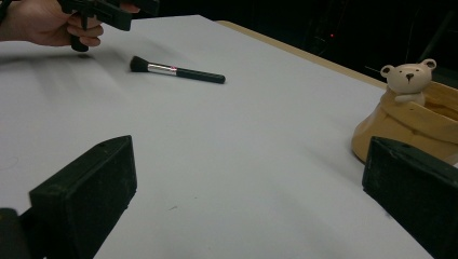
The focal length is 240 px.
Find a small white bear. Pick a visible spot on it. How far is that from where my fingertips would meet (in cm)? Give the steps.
Where the fingertips would meet: at (247, 142), depth: about 11.2 cm
Small white bear: at (407, 77), depth: about 18.1 cm
Forward = object depth - fingertip depth = 18.1 - 11.2 = 6.9 cm
Right of the fingertips: about 13.1 cm
Down from the fingertips: about -4.7 cm
Straight-line distance = sqrt(forward^2 + right^2 + down^2) = sqrt(6.9^2 + 13.1^2 + (-4.7)^2) = 15.5 cm
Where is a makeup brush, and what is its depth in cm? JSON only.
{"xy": [140, 66], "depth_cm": 35.3}
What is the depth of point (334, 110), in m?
0.32
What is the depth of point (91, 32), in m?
0.36
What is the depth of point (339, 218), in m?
0.19
